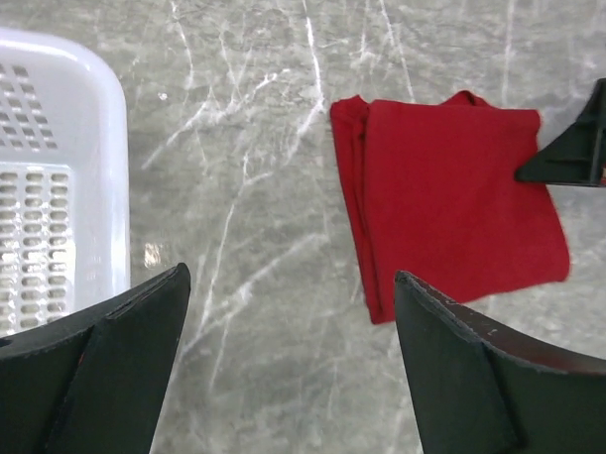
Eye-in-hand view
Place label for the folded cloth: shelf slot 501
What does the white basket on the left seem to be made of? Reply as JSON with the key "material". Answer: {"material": "plastic"}
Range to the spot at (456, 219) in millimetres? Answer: About 398 mm.
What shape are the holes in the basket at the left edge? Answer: The holes are small rounded rectangles.
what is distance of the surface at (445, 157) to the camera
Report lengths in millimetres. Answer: Approximately 397 mm.
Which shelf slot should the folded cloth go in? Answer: Shelf slot 501
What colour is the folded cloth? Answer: Dark red
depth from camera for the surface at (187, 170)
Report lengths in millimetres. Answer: The depth is 327 mm.
